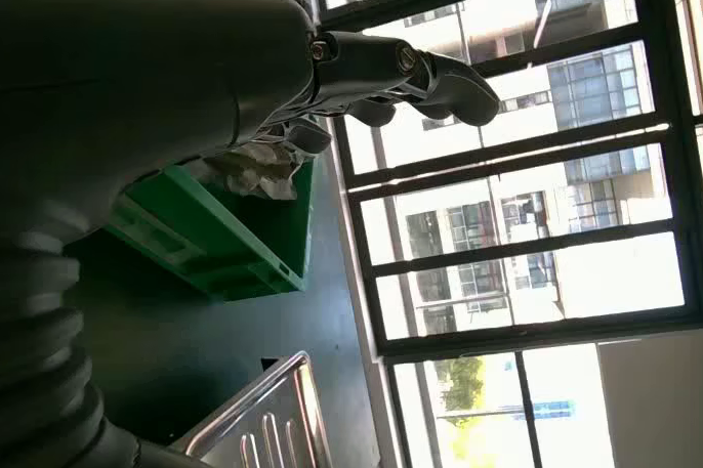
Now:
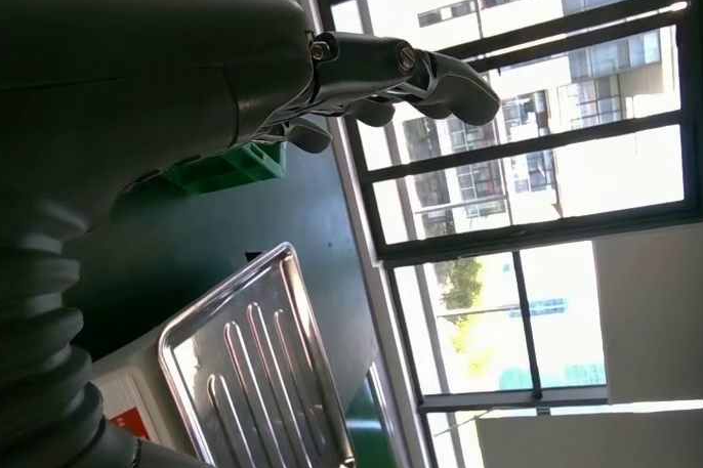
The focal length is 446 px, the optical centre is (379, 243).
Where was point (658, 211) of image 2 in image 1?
[661, 315]
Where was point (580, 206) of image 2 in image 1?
[581, 305]
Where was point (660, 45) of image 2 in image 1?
[648, 155]
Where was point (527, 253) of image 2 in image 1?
[530, 353]
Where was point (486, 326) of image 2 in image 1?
[488, 429]
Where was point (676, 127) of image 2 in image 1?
[670, 234]
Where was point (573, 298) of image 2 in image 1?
[579, 402]
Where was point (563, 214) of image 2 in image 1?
[565, 313]
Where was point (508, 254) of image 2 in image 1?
[511, 353]
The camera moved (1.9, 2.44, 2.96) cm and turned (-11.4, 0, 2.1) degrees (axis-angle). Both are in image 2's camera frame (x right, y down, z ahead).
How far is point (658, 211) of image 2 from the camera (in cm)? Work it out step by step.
In image 1: (661, 315)
Lens distortion: small
Corrected for the turn = (661, 315) rotated by (11.4, 0, -2.1) degrees = (659, 215)
Parallax in y = 215 - 211 = 4 px, too small to triangulate
Depth ≈ 210.6 cm
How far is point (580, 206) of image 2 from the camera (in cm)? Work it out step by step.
In image 1: (581, 305)
Lens distortion: small
Corrected for the turn = (581, 305) rotated by (11.4, 0, -2.1) degrees = (580, 208)
Parallax in y = 208 - 206 = 2 px, too small to triangulate
Depth ≈ 220.3 cm
